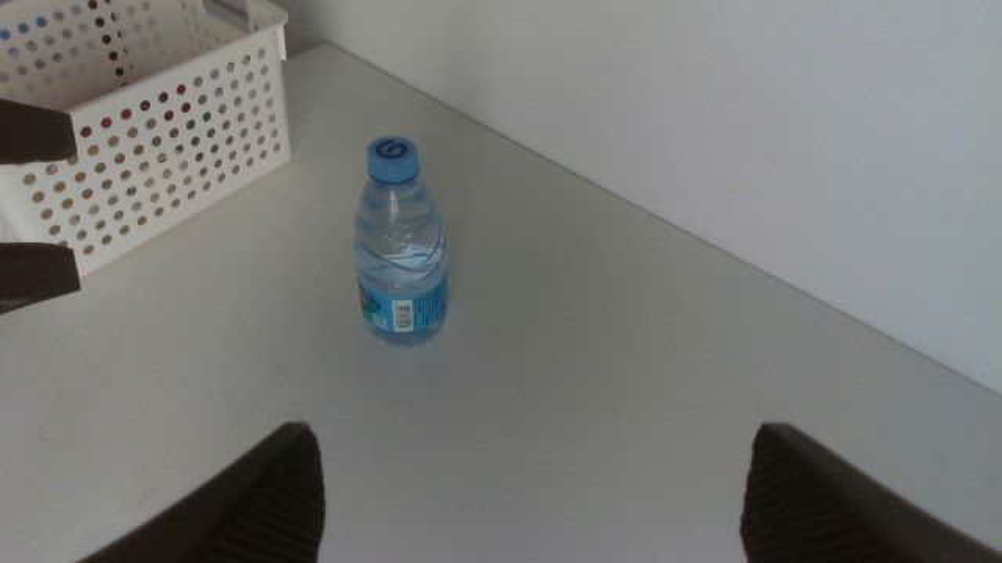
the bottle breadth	2.4 inches
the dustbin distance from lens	20.2 inches
